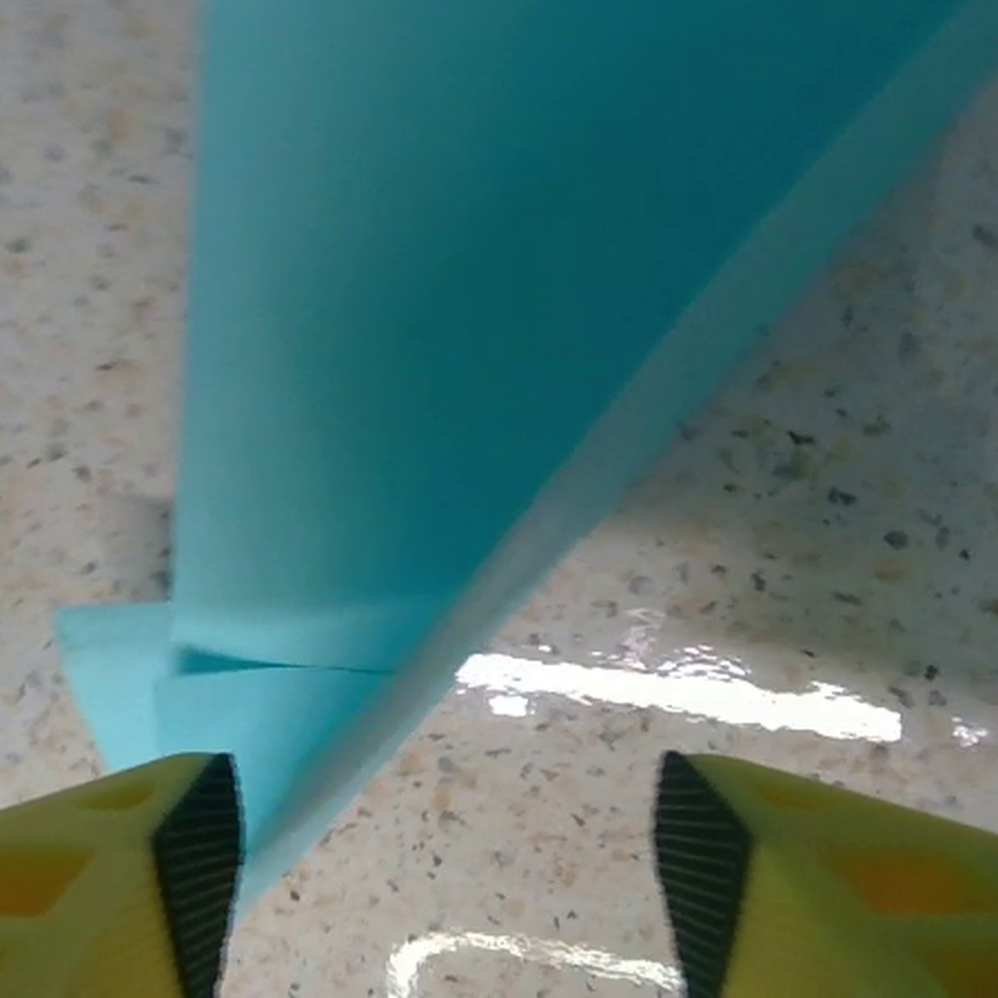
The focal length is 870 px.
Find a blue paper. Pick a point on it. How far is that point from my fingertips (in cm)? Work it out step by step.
Where the fingertips would meet: pixel (448, 797), depth ≈ 9.3 cm
Blue paper: pixel (517, 176), depth ≈ 9.9 cm
Ahead = object depth - fingertip depth = 9.9 - 9.3 = 0.6 cm
Right of the fingertips ≈ 0.8 cm
Down from the fingertips ≈ -6.9 cm
Distance = √(ahead² + right² + down²) = √(0.6² + 0.8² + (-6.9)²) = 7.0 cm
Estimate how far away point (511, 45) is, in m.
0.095
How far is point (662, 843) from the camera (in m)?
0.092
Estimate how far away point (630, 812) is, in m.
0.122
